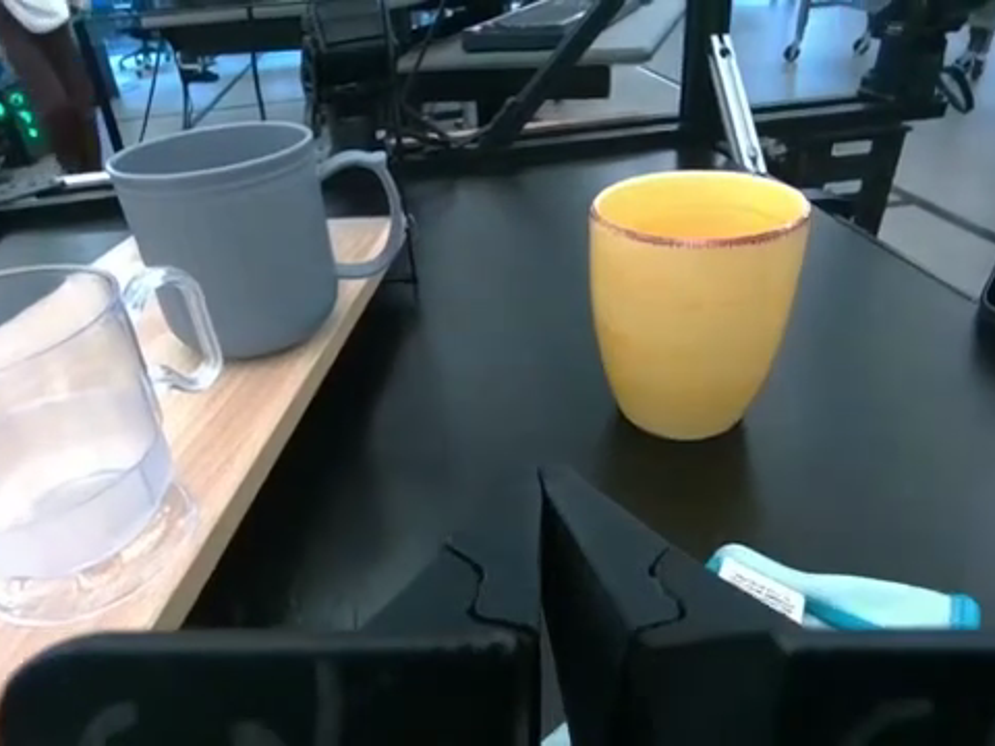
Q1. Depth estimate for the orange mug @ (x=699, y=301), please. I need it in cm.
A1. 26.0 centimetres.

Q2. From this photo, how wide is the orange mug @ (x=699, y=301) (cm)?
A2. 8.2 centimetres.

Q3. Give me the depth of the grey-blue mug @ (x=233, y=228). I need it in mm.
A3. 275 millimetres.

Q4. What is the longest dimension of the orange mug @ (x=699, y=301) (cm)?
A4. 12.4 centimetres.

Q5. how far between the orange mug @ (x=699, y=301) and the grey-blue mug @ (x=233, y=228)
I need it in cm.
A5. 19.0 centimetres.

